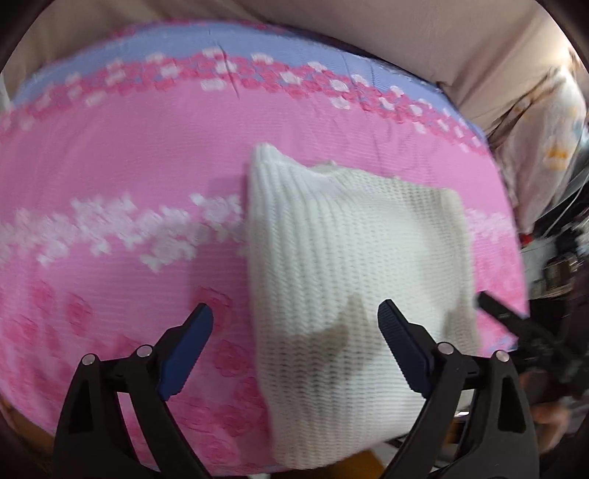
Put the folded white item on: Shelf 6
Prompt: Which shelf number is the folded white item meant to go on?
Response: It should go on shelf 6.

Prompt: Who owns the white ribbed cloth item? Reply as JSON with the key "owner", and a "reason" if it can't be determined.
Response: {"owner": null, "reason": "The photo can't show who owns the white ribbed cloth item."}

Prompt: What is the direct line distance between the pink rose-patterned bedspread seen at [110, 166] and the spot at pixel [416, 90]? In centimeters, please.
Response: 62.8

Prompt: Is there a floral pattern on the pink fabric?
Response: Yes, the pink fabric has a floral pattern.

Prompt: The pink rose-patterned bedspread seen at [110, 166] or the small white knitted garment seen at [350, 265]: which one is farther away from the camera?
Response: pink rose-patterned bedspread

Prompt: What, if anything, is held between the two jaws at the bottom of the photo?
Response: The jaws are open and don't appear to be holding anything.

